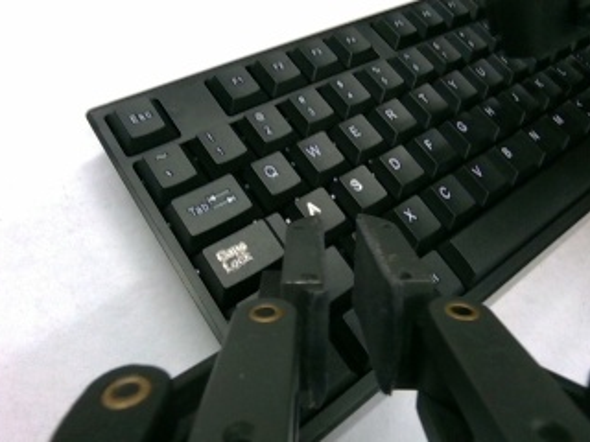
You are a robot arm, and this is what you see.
<question>What depth would a depth sensor at the camera report for the surface at (102, 65)? A rough figure will do.</question>
<answer>Approximately 0.17 m.</answer>
<question>Could you check if the surface at (434, 231) is closer to the camera than 0.2 m?</question>
<answer>Yep.</answer>
<question>What's the range from the camera to the surface at (524, 196)? A rough figure will do.</question>
<answer>Approximately 0.15 m.</answer>
<question>Which of the surface at (378, 234) or the surface at (465, 374) is the shorter distance from the camera?</question>
<answer>The surface at (465, 374).</answer>
<question>Has the surface at (447, 385) got more than 0.09 m of space between it and the camera?</question>
<answer>Nope.</answer>
